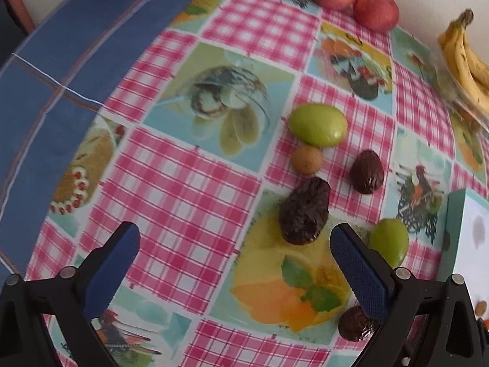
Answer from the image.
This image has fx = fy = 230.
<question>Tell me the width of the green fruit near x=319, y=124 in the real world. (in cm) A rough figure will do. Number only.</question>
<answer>4</answer>
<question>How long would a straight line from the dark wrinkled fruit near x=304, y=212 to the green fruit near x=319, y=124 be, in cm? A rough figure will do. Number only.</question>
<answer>7</answer>
